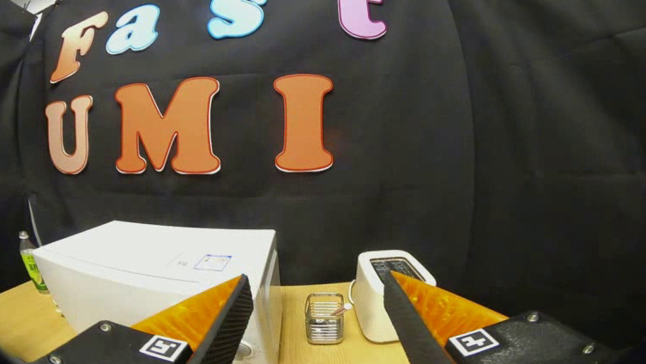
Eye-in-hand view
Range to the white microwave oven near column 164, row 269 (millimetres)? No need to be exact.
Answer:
313
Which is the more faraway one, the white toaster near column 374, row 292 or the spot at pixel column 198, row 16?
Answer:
spot at pixel column 198, row 16
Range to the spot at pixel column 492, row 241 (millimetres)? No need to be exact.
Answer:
718
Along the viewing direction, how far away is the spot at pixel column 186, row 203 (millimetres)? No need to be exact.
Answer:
680
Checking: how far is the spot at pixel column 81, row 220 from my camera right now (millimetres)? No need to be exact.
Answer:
643
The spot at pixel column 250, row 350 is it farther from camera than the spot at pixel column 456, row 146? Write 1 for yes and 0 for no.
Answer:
0
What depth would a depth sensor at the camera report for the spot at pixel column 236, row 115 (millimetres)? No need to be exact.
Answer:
673
